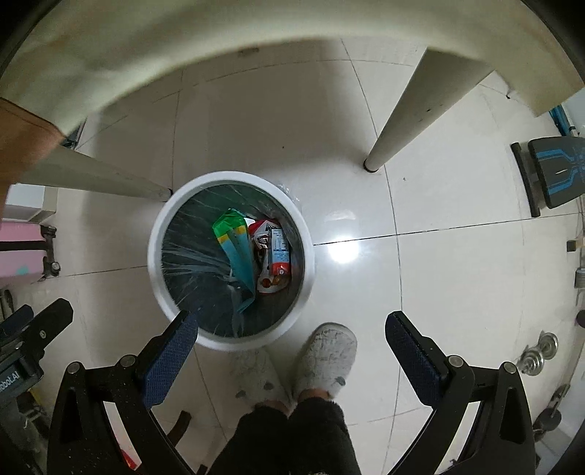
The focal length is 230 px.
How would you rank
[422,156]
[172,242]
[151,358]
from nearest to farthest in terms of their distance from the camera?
[151,358] → [172,242] → [422,156]

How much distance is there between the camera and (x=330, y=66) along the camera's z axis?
0.510m

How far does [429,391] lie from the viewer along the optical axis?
0.197ft

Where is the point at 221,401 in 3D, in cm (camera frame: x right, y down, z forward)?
(-23.1, 51.5, 60.5)

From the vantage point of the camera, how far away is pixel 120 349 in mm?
637

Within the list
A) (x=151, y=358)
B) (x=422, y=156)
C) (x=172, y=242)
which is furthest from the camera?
(x=422, y=156)

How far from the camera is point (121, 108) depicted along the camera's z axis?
1.874 feet

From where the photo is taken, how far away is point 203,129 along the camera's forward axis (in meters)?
0.557

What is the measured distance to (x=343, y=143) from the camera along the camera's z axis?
53.6cm

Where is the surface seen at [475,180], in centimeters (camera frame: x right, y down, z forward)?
(58.5, -21.7, 51.1)

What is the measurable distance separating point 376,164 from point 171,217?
45.0cm

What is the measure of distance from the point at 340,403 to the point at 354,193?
623 mm

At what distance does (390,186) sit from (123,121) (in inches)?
37.53

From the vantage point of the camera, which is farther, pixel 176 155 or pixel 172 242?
pixel 176 155

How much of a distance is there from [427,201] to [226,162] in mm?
562

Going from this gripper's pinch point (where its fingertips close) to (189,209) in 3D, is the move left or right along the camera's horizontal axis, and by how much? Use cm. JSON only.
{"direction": "left", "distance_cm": 16.6}

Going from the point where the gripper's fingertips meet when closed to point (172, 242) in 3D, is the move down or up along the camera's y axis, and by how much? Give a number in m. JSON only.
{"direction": "up", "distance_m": 0.046}

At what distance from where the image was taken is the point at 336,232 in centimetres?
55.4

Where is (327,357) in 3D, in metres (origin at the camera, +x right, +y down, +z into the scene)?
(0.091, 0.273, 0.514)

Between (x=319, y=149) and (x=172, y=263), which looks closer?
(x=172, y=263)

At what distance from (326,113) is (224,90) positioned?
1.059ft

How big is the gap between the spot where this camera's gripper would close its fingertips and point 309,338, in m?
0.487

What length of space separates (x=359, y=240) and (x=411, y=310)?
25.1 centimetres

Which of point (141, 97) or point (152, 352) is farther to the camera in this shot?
point (141, 97)

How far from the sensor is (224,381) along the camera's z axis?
59.8 centimetres

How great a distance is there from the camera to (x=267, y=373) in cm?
54.8

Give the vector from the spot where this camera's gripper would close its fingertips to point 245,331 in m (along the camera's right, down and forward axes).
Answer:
(-0.074, 0.099, 0.219)
